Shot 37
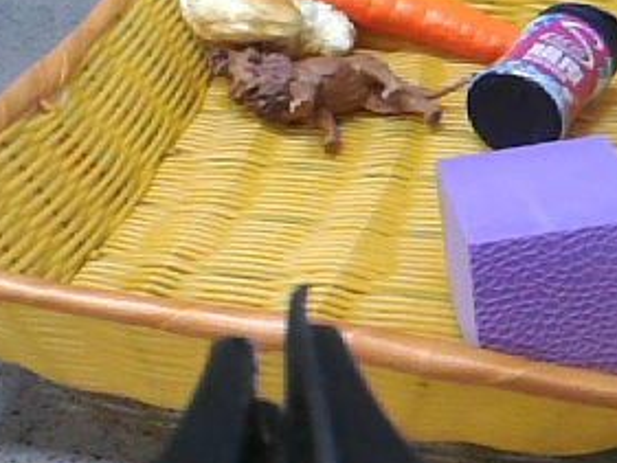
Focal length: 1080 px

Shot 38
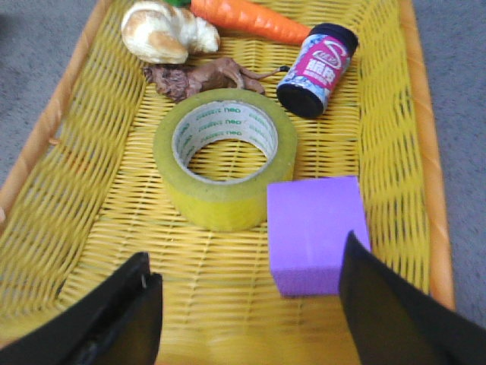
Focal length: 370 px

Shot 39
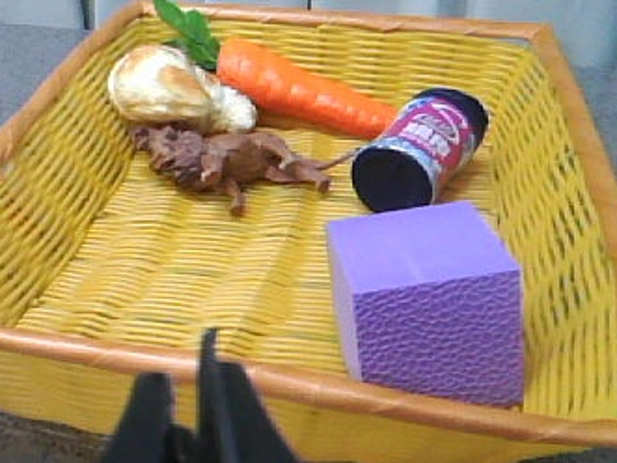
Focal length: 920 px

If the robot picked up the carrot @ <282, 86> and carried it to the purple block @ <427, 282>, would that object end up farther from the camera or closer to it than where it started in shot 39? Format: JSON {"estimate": "closer"}
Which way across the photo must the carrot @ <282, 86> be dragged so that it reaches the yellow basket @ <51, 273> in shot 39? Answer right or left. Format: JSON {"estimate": "left"}
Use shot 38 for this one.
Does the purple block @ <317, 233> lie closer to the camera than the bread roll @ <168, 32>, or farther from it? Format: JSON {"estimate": "closer"}
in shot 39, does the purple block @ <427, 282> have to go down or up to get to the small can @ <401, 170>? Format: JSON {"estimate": "up"}
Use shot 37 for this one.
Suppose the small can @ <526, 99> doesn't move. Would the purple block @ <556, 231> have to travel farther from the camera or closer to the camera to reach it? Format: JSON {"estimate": "farther"}
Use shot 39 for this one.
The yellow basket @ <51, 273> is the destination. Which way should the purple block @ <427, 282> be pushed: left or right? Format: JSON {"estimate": "left"}
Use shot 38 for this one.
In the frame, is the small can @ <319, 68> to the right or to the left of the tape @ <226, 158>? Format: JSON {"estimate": "right"}
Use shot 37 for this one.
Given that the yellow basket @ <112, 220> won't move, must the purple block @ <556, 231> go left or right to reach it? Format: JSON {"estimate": "left"}
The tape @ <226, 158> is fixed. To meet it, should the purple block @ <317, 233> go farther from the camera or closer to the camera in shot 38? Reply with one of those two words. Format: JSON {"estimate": "farther"}
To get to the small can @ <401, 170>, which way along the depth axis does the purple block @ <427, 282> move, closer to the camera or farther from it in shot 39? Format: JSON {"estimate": "farther"}
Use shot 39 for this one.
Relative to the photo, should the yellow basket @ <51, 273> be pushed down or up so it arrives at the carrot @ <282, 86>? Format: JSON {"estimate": "up"}
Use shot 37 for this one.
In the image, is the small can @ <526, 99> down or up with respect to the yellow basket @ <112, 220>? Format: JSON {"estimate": "up"}
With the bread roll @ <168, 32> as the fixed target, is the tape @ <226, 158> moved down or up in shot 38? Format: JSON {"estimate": "up"}
